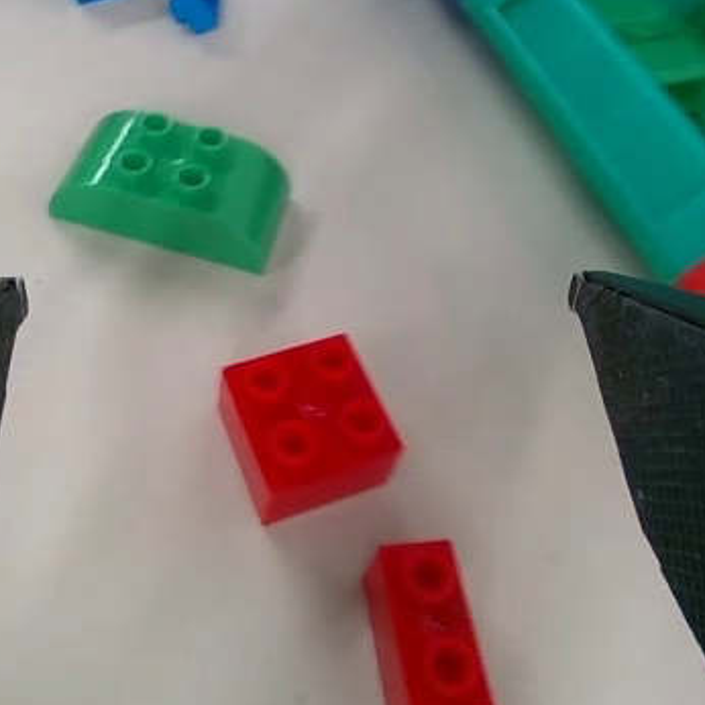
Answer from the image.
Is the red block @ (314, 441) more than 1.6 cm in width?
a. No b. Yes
b
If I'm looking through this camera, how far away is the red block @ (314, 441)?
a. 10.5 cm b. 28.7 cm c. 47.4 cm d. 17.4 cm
d
